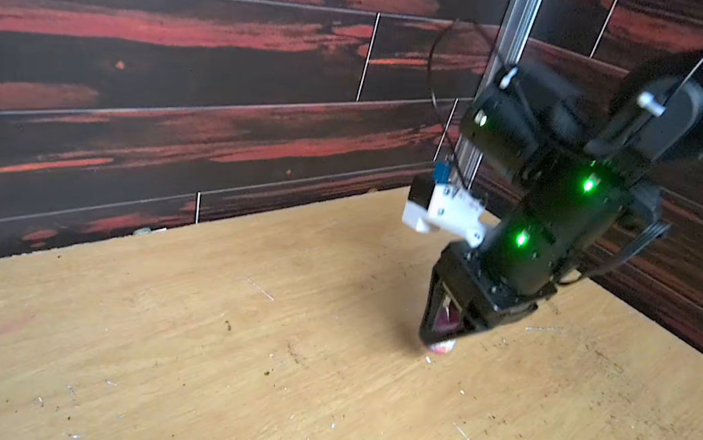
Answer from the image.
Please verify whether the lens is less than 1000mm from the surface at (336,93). Yes
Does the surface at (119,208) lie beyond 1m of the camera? No
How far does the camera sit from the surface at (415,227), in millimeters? About 419mm
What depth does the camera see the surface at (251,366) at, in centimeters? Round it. About 41cm
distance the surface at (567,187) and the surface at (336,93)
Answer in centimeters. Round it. About 38cm
